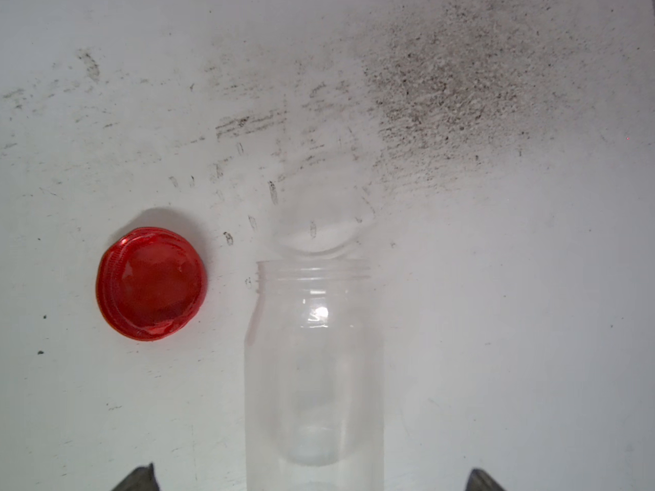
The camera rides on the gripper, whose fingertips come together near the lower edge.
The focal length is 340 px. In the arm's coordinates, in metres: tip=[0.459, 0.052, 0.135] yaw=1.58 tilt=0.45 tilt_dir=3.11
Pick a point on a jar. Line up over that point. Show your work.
Jar: at (312, 362)
Spot straight below the gripper: (306, 373)
Offset right in the picture ≈ 0.004 m
Offset up in the picture ≈ 0.007 m
Picture right, in the arm's axes = (cos(yaw), sin(yaw)) = (cos(1.58), sin(1.58)) = (-0.009, 1.000)
Picture up, in the arm's axes = (-sin(yaw), cos(yaw)) = (-1.000, -0.009)
Move = offset right * picture right + offset up * picture up = 0.004 * (-0.009, 1.000) + 0.007 * (-1.000, -0.009) = (-0.007, 0.004) m
Goal = tip + move = (0.459, 0.052) + (-0.007, 0.004) = (0.452, 0.056) m
Length of the move = sqrt((-0.007)^2 + 0.004^2) = 0.008 m
Lined up before the move (within 0.02 m)? 0.008 < 0.02, so yes
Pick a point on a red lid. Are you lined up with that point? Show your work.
Red lid: at (152, 281)
Spot straight below the gripper: (306, 373)
Offset right in the picture ≈ -0.096 m
Offset up in the picture ≈ 0.056 m
Picture right, in the arm's axes = (cos(yaw), sin(yaw)) = (cos(1.58), sin(1.58)) = (-0.009, 1.000)
Picture up, in the arm's axes = (-sin(yaw), cos(yaw)) = (-1.000, -0.009)
Move = offset right * picture right + offset up * picture up = -0.096 * (-0.009, 1.000) + 0.056 * (-1.000, -0.009) = (-0.055, -0.097) m
Goal = tip + move = (0.459, 0.052) + (-0.055, -0.097) = (0.404, -0.045) m
Length of the move = sqrt((-0.055)^2 + (-0.097)^2) = 0.112 m
Lined up (within 0.02 m)? 0.112 >= 0.02, so no
